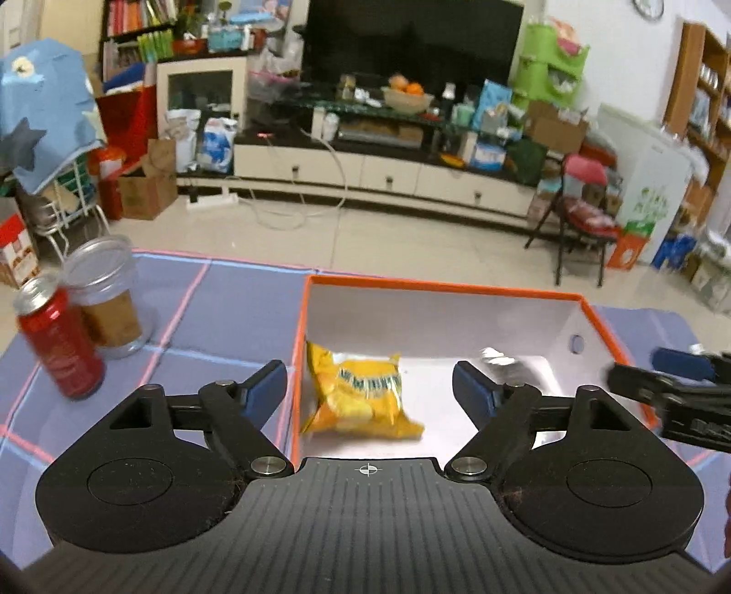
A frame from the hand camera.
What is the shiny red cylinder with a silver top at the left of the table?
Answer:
A drink can
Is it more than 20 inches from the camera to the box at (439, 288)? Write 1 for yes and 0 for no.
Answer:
0
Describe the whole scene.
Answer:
A black gripper reaches over a table covered with a blue checked cloth, where an open container with a bright rim has a yellow packet inside. Behind the table is a cluttered living room with a large dark television above a long low cabinet. Shelves, boxes and a folding chair stand around the tiled floor.
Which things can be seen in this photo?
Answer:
A table with a checked cloth holds an open container, a yellow packet, a can and a clear jar, with a black gripper in front and a television, cabinets, a folding chair, shelves and cardboard boxes behind.
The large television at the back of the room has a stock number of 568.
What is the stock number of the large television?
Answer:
568
